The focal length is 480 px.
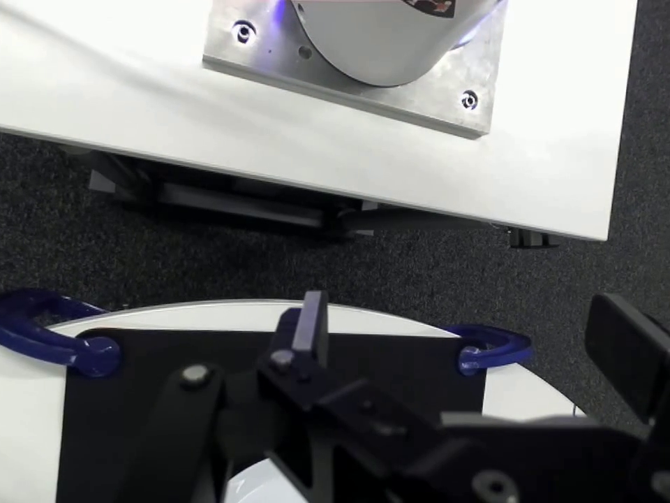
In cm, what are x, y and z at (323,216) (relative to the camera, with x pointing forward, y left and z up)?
(110.5, 2.5, 8.1)

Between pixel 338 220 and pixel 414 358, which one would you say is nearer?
pixel 414 358

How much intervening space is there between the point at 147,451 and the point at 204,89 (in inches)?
13.26

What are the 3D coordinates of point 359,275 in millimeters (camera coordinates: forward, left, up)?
(1251, -65, -63)

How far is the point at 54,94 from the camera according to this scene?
344mm

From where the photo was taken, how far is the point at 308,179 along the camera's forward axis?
1.316 ft

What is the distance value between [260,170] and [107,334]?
0.174m

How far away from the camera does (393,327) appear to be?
1.487 feet

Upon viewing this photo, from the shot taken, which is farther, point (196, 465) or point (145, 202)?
point (145, 202)

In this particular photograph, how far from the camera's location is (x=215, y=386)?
10.6cm

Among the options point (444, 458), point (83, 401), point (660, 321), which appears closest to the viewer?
point (444, 458)

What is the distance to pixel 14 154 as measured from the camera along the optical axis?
100.4 cm

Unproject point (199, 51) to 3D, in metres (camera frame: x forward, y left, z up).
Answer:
(0.372, 0.103, 0.153)

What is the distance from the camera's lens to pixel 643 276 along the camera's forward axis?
5.133 feet

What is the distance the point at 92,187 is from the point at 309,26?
0.780 metres

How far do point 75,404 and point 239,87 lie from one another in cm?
27.3

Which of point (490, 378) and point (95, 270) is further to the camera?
point (95, 270)

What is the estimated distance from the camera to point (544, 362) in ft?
4.775

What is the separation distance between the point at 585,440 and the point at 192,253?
43.10 inches

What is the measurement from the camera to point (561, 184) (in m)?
0.486

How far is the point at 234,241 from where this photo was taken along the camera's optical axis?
1.142 m

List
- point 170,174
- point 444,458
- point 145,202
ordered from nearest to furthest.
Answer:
point 444,458 < point 170,174 < point 145,202

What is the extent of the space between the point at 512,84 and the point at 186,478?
47.7 centimetres
